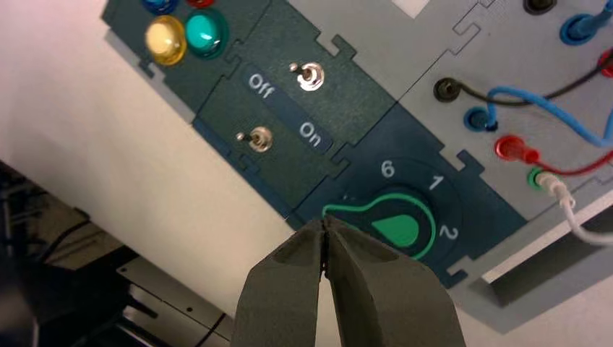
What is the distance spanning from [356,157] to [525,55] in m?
0.10

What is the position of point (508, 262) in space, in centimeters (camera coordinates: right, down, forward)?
(13.6, 6.1, 20.5)

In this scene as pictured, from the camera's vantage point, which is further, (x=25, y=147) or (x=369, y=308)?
(x=25, y=147)

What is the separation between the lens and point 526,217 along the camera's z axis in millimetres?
167

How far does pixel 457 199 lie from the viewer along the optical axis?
0.18 m

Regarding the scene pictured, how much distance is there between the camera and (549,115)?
155 mm

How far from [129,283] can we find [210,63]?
477 millimetres

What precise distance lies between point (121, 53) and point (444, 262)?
271 mm

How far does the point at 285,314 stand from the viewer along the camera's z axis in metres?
0.07

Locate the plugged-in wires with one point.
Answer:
[552,108]

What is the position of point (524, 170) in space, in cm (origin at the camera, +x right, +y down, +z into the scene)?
(11.7, -0.1, 16.3)

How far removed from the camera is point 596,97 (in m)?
0.15

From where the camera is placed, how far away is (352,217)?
179 mm

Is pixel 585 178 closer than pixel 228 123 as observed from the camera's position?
Yes

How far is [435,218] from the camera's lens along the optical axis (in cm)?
18.2

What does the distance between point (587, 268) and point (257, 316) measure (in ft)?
0.61

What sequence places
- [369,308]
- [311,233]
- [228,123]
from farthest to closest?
[228,123] > [311,233] > [369,308]

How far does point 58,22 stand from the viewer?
0.36 metres
